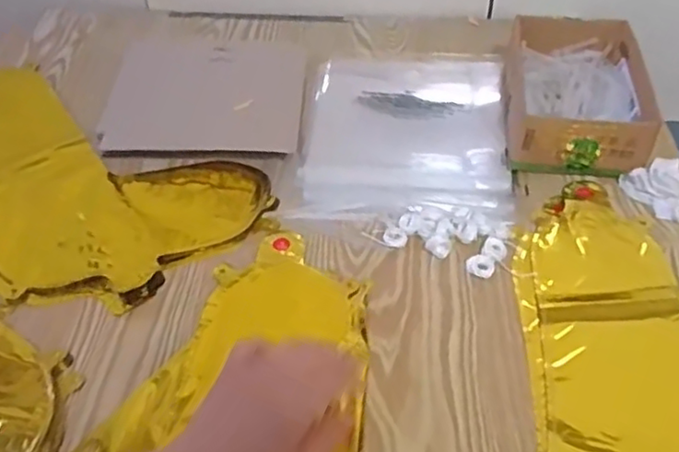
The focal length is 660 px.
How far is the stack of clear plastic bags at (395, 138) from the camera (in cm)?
70.2
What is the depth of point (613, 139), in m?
0.657
